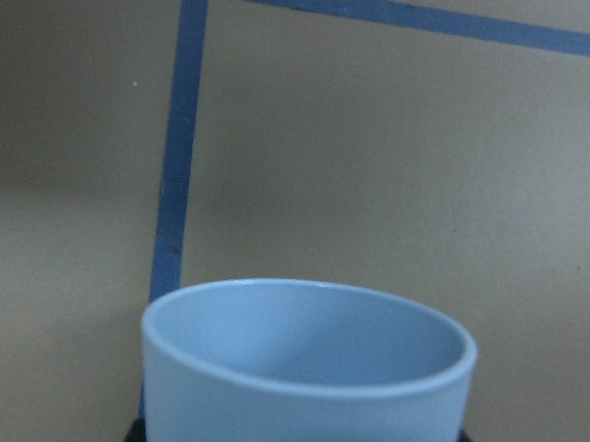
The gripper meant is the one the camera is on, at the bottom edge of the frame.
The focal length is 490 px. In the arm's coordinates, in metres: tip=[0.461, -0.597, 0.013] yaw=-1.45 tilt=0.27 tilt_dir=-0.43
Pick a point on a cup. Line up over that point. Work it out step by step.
Cup: pixel (304, 403)
Spot straight below the gripper: (289, 433)
Gap right in the image ≈ -0.007 m (as if seen from straight overhead; perspective puts the point's pixel right of the landing spot)
Gap up in the image ≈ 0.018 m
Image right, in the arm's axes = (cos(yaw), sin(yaw)) = (cos(-1.45), sin(-1.45)) = (0.121, -0.993)
Image up, in the arm's axes = (-sin(yaw), cos(yaw)) = (0.993, 0.121)
Move = gap right × image right + gap up × image up = -0.007 × (0.121, -0.993) + 0.018 × (0.993, 0.121) = (0.017, 0.009) m
New position = tip + move = (0.461, -0.597) + (0.017, 0.009) = (0.478, -0.588) m
Length of the move = √(0.017² + 0.009²) = 0.019 m
Already lined up (within 0.02 m)? 0.019 < 0.02, so yes
